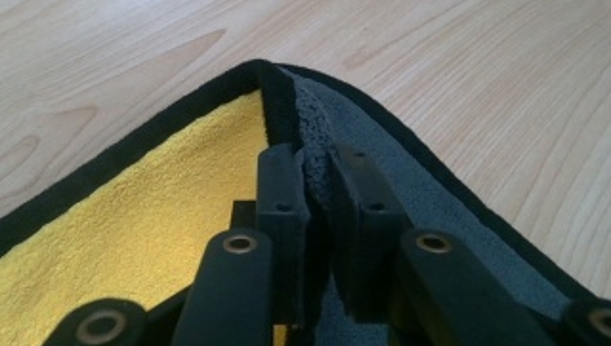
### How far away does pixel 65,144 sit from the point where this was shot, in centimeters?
Approximately 15.7 cm.

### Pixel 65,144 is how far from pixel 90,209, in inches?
Approximately 1.4 in.

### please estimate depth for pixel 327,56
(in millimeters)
Approximately 208 mm.

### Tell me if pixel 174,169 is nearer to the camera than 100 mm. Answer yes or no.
No.

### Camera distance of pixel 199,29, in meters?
Approximately 0.195 m.

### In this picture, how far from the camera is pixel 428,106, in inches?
Approximately 8.3 in.

